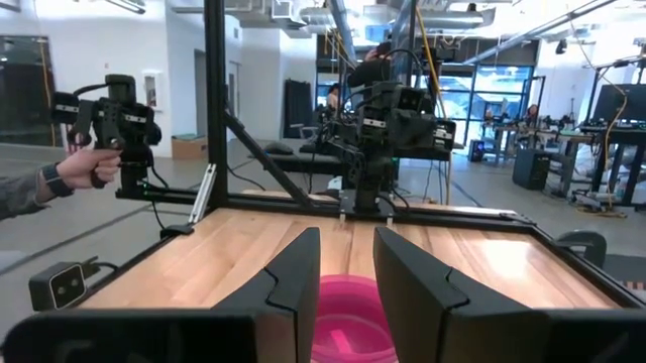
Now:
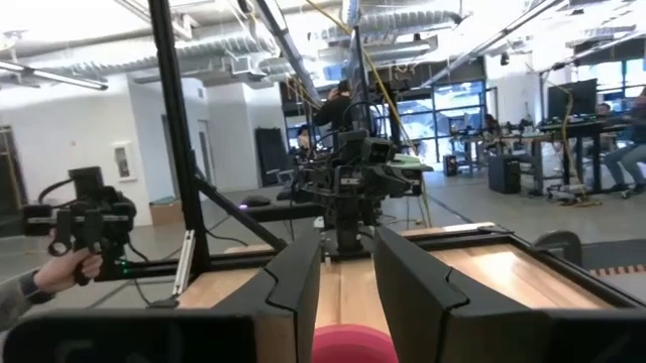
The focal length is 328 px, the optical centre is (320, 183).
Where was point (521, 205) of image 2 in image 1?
[541, 203]
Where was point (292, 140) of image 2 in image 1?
[320, 98]
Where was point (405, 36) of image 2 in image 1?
[459, 5]
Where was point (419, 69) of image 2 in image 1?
[466, 43]
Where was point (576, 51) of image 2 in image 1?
[643, 51]
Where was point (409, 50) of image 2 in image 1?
[460, 21]
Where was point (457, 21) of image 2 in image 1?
out of view
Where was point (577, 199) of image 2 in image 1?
[602, 207]
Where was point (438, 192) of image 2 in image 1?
[458, 175]
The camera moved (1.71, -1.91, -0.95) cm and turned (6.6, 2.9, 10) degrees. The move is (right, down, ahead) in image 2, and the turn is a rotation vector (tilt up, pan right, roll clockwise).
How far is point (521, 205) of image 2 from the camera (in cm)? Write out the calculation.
Match in image 1: (541, 203)
Lens distortion: small
With the camera's turn undone = (541, 203) rotated by (-6.6, -2.9, -10) degrees = (522, 203)
Disparity in y = 203 - 205 = -2 px, too small to triangulate
Depth by eye ≈ 384.3 cm
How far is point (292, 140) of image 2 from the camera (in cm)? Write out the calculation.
Match in image 1: (320, 98)
Lens distortion: small
With the camera's turn undone = (320, 98) rotated by (-6.6, -2.9, -10) degrees = (292, 140)
Disparity in x = 292 - 292 = 0 px, too small to triangulate
Depth by eye ≈ 561.3 cm
